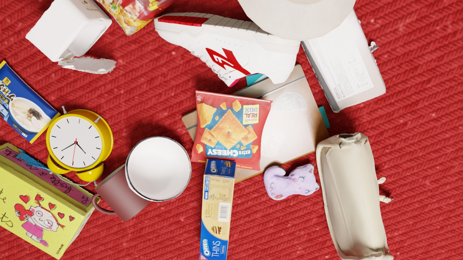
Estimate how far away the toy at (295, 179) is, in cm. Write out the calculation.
Edge pixels: (264, 185), (315, 176)
Physical span parallel to the image plane ≈ 9.6 cm
Span in pixels = √((315 - 264)² + (185 - 176)²) = 52 px
Focal length ≈ 330 px
Distance = focal length × physical span / span in pixels = 330 × 9.6 / 52 = 60.9 cm
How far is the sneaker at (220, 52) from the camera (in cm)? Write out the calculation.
Edge pixels: (155, 29), (296, 57)
Physical span parallel to the image plane ≈ 23.5 cm
Span in pixels = √((296 - 155)² + (57 - 29)²) = 144 px
Distance = focal length × physical span / span in pixels = 330 × 23.5 / 144 = 53.9 cm
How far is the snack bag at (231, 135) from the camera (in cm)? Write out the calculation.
Edge pixels: (195, 96), (270, 107)
Physical span parallel to the image plane ≈ 13.5 cm
Span in pixels = √((270 - 195)² + (107 - 96)²) = 76 px
Distance = focal length × physical span / span in pixels = 330 × 13.5 / 76 = 58.6 cm
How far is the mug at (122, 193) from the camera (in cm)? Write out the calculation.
Edge pixels: (91, 199), (149, 202)
Physical span parallel to the image plane ≈ 11.0 cm
Span in pixels = √((149 - 91)² + (202 - 199)²) = 58 px
Distance = focal length × physical span / span in pixels = 330 × 11.0 / 58 = 62.6 cm
